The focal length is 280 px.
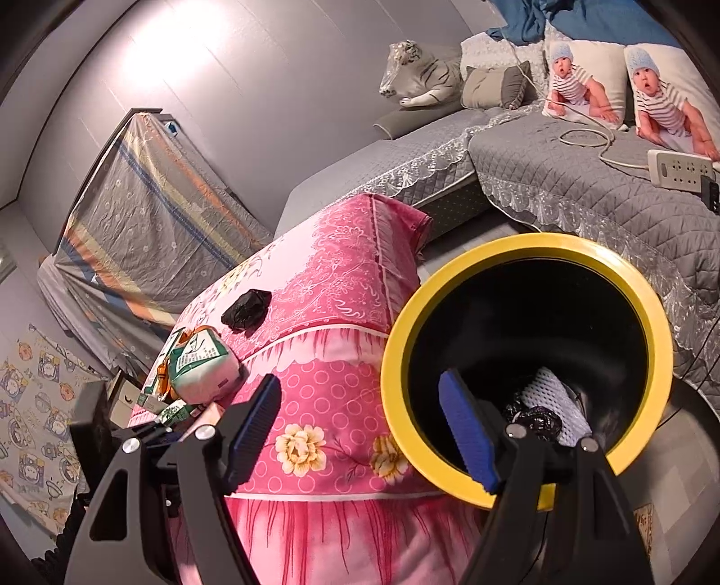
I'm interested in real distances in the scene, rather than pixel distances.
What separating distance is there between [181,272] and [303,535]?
182.5cm

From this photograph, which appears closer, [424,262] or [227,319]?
[227,319]

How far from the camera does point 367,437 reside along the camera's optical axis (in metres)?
0.222

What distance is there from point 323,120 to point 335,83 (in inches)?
12.00

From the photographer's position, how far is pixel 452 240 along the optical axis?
1244mm

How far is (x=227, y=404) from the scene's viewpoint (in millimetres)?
300

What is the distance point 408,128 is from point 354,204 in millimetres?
1297

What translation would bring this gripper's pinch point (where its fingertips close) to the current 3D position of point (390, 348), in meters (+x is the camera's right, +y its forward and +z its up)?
(0.029, 0.141, -0.005)

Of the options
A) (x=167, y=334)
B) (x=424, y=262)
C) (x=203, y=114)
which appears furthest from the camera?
(x=167, y=334)

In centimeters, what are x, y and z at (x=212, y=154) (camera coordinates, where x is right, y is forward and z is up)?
(-108.5, 158.9, 111.7)

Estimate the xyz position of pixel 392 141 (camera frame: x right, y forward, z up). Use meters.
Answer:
(0.196, 1.452, 0.994)

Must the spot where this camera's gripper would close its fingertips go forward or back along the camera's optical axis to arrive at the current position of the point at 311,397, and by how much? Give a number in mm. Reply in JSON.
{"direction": "forward", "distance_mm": 113}

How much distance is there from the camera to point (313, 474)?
0.612 feet

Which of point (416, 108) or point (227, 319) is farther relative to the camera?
point (416, 108)

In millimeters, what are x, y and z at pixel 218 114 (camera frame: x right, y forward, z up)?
(-1009, 1424, 1364)

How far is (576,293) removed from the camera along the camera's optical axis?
0.245 metres

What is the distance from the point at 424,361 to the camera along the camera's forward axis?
27.9 cm

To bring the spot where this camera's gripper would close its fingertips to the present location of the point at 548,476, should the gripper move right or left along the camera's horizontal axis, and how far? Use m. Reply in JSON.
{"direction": "right", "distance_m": 0.058}

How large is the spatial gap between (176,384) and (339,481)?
22.4 centimetres

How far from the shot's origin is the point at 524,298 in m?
0.299

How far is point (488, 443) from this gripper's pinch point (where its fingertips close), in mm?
71

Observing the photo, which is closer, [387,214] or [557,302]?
[557,302]

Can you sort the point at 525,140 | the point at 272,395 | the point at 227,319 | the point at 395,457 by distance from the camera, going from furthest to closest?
the point at 525,140 > the point at 227,319 > the point at 395,457 > the point at 272,395

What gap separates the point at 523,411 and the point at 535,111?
1225 millimetres

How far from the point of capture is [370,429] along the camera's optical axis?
0.227 meters

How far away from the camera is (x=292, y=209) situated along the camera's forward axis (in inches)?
55.18

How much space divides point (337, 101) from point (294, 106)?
300 mm
